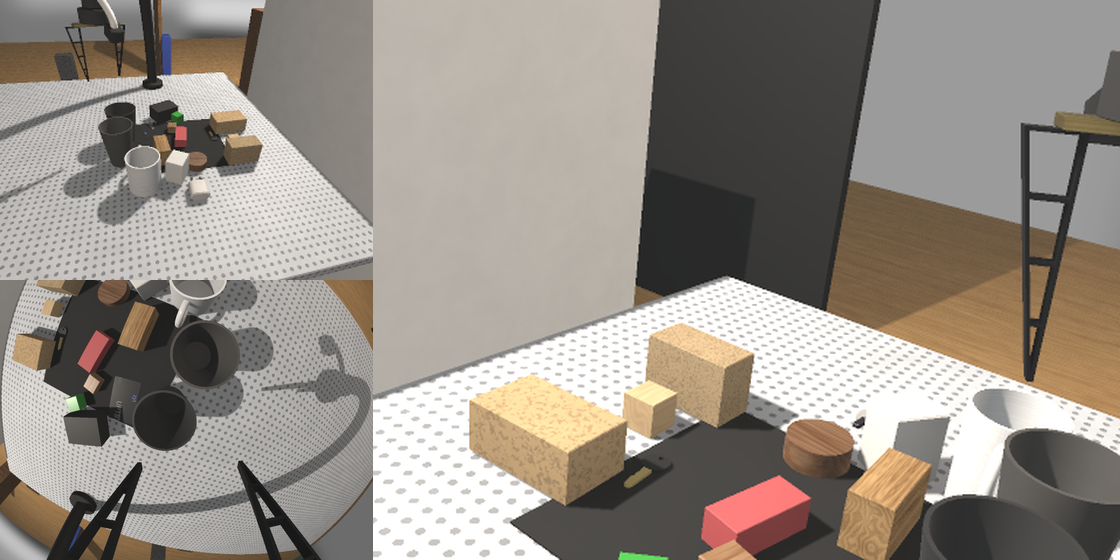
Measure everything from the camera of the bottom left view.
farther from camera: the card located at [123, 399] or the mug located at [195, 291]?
the card
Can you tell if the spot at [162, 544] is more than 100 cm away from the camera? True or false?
false
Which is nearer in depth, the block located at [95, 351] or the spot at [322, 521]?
the block located at [95, 351]
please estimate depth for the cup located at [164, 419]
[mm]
300 mm
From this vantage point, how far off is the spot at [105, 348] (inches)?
9.8 in
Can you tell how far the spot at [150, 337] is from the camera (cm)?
26.6 cm
